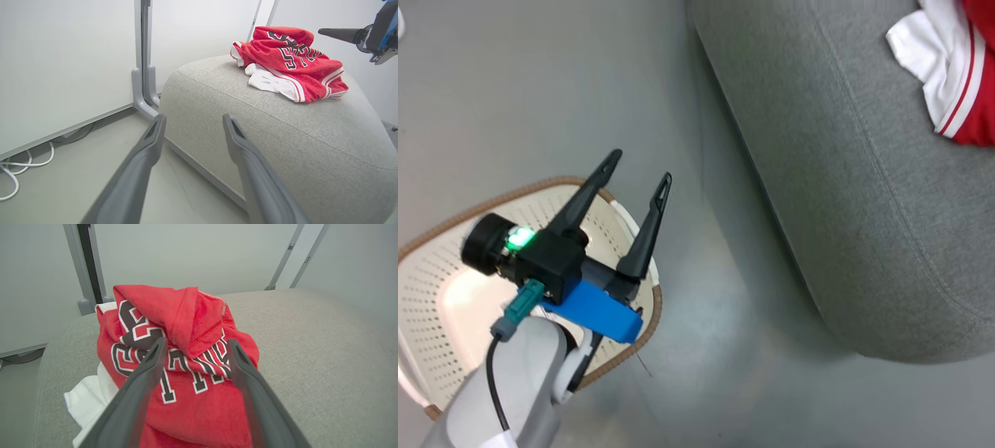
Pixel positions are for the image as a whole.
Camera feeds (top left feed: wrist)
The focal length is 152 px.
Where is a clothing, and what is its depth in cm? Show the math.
Location: (292, 62)
Edges: (233, 42), (342, 80)
Apparent size = √((342 - 233)² + (80 - 42)²) = 115 px
Real size ≈ 27.5 cm
Depth = focal length × real size / apparent size = 152 × 27.5 / 115 = 36.3 cm
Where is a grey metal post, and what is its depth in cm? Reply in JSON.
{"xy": [143, 62], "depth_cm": 64.9}
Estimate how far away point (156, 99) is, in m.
0.750
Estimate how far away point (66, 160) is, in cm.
48.6
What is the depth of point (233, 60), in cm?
49.0
